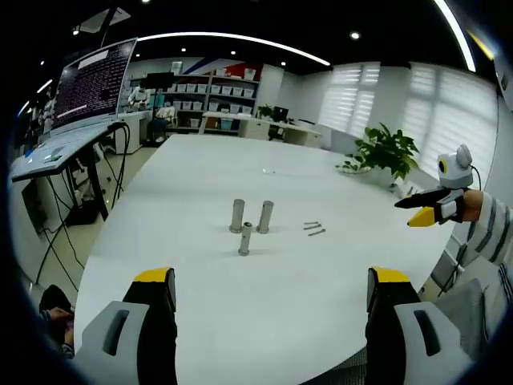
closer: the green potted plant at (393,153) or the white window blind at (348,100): the green potted plant
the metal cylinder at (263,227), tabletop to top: 1.8 in
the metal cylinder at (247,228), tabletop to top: 1.5 in
